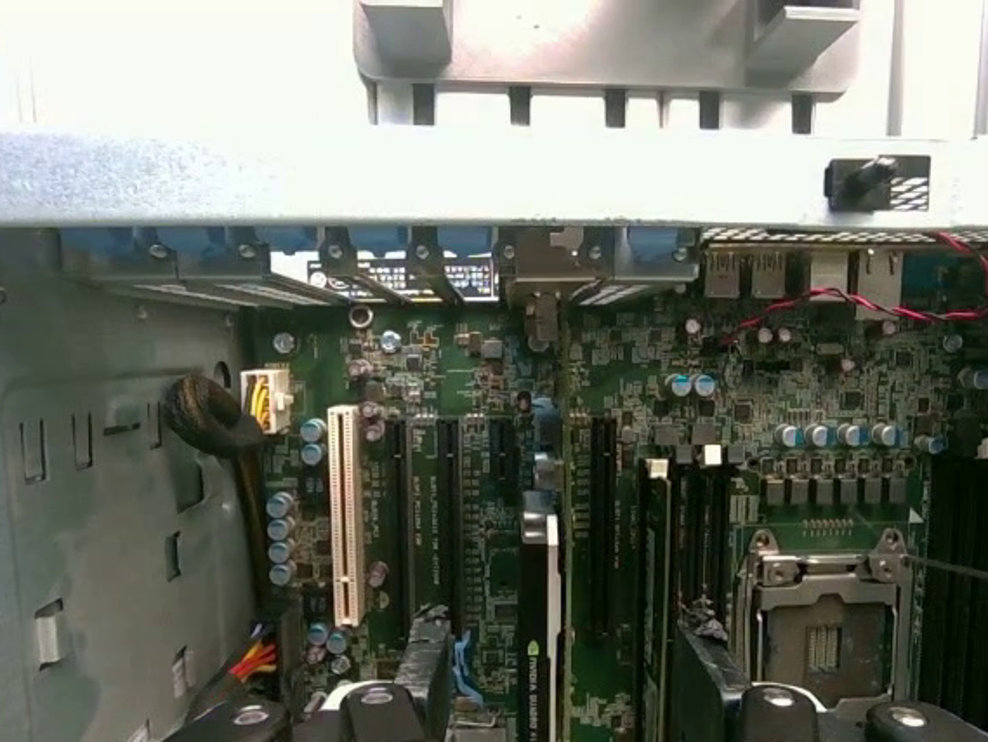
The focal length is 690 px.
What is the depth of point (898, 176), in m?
0.12
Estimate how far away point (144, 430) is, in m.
0.20
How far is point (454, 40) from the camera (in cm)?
27.4
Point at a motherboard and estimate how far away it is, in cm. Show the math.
Location: (704, 461)
Endpoints: (267, 565), (929, 516)
Span in the image = √((929 − 267)² + (565 − 516)²) = 664 px
True span ≈ 27.5 cm
Depth = focal length × true span / span in the image = 690 × 27.5 / 664 = 28.6 cm
